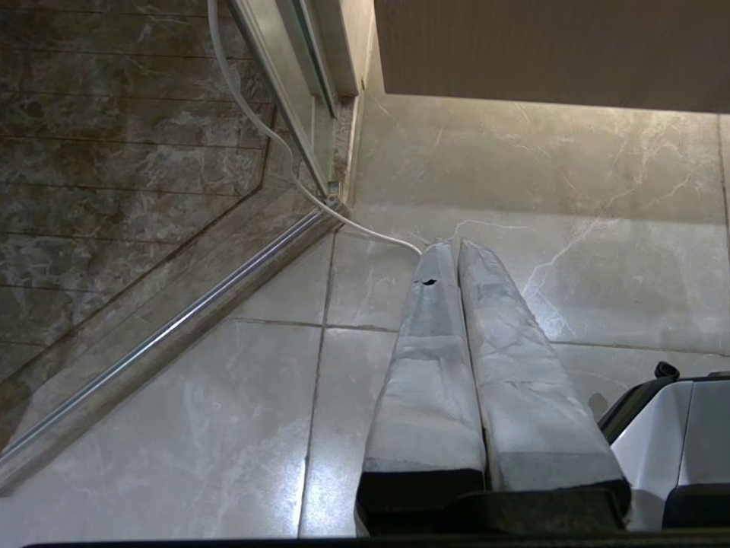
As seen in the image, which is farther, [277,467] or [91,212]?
[91,212]

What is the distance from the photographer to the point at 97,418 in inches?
27.30

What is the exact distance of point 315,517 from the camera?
63.6cm

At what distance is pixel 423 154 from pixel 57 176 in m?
0.55

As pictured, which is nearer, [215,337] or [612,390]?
[612,390]

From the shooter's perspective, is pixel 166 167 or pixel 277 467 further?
pixel 166 167

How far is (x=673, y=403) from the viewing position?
40.7 cm

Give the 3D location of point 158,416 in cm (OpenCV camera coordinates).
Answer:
(-27.6, 19.2, 69.0)

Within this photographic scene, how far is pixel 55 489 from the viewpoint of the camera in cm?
67.9

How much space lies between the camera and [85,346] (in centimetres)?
71.1

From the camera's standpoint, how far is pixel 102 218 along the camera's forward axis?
0.76m

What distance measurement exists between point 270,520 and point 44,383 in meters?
0.35

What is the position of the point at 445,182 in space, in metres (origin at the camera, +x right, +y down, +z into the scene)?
(0.120, -0.137, 0.740)

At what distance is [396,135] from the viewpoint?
76.7 cm

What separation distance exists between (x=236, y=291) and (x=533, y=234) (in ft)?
1.40

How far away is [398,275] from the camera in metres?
0.71

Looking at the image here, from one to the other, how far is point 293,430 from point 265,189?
34.6cm

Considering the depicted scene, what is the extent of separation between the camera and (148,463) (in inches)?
26.58

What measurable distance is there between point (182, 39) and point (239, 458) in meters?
0.66

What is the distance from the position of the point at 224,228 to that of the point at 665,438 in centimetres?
60.4

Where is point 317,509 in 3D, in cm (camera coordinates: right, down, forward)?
(-6.1, 30.2, 63.8)
